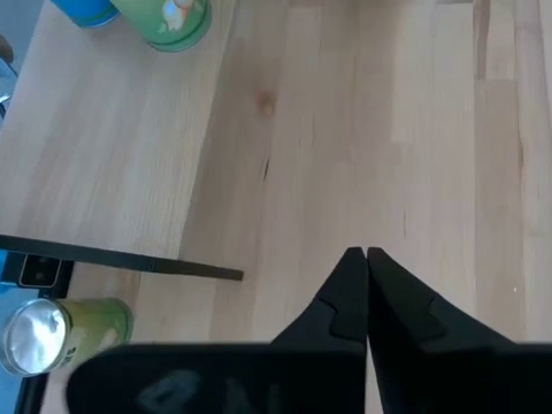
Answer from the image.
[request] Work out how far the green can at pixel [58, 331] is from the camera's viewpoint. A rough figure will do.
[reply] About 0.33 m from the camera.
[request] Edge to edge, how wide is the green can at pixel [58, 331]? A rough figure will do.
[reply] Something like 0.06 m.
